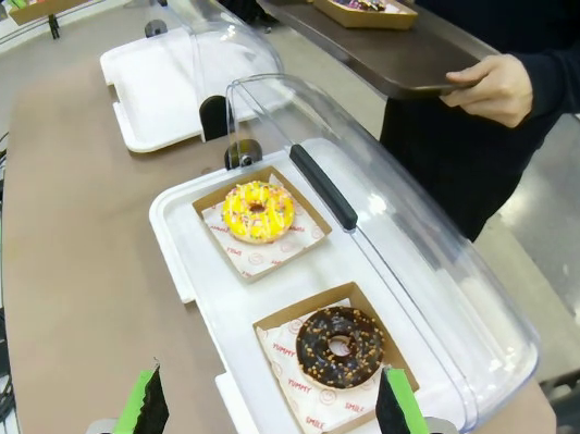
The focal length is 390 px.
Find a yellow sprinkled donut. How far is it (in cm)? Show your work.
Location: (258, 209)
Edge pixels: (222, 212), (294, 212)
Apparent size = 294 - 222 = 72 px
Physical size ≈ 9.3 cm
Distance from the camera = focal length × physical size / apparent size = 390 × 9.3 / 72 = 50.4 cm
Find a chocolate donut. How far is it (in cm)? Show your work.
Location: (347, 325)
Edge pixels: (296, 347), (382, 347)
Apparent size = 382 - 296 = 86 px
Physical size ≈ 9.1 cm
Distance from the camera = focal length × physical size / apparent size = 390 × 9.1 / 86 = 41.3 cm
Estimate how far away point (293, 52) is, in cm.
245.3
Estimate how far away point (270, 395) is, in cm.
40.4
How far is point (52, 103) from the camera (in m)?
0.756
